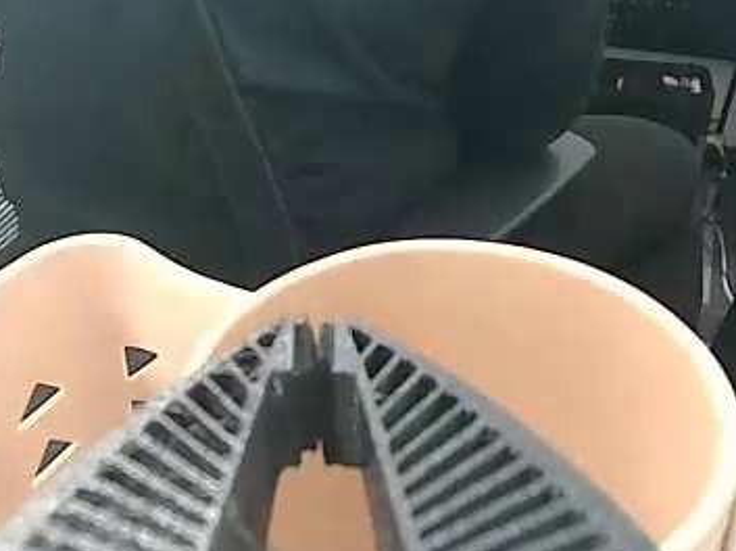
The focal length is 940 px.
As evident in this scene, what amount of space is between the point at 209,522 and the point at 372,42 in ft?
1.665

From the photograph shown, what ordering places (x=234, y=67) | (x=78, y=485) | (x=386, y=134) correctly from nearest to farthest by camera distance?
1. (x=78, y=485)
2. (x=234, y=67)
3. (x=386, y=134)

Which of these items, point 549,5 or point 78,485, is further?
point 549,5

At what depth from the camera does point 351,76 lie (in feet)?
1.929

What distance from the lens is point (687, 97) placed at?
147.4cm

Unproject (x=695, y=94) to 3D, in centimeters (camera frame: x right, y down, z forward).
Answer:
(51.5, -28.3, 146.6)

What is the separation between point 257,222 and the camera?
0.584 m

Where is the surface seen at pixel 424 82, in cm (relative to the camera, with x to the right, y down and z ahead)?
(3.7, -12.8, 62.0)

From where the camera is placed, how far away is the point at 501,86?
64.6 cm

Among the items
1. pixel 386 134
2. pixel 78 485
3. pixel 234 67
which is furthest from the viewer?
pixel 386 134

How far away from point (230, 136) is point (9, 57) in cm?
15.4

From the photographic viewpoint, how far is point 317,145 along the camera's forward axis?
24.09 inches

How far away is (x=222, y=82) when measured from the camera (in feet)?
1.669

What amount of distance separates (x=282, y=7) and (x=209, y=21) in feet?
0.311

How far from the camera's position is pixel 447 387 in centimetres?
11.3

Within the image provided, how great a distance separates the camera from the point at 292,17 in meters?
0.563

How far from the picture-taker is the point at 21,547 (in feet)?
0.296

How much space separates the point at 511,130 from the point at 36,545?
0.625 m

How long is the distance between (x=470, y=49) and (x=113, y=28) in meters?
0.236

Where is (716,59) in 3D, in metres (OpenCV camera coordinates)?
(0.561, -0.347, 1.498)

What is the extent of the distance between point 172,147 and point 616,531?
0.508m

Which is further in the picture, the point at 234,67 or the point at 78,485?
the point at 234,67
